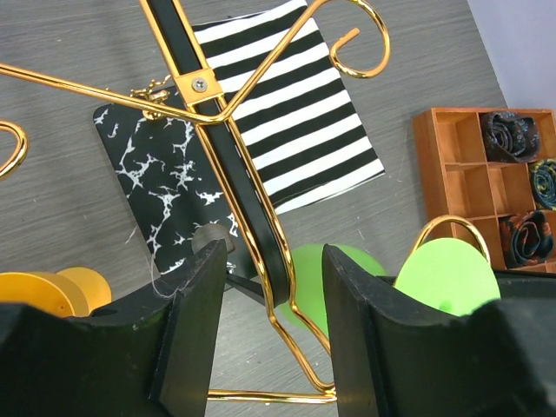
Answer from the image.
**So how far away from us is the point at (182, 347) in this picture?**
It's roughly 3.2 inches from the lens.

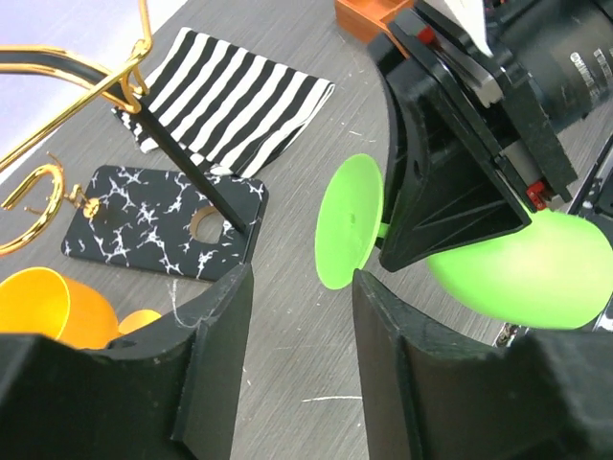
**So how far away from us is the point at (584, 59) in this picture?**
It's roughly 5.2 inches from the lens.

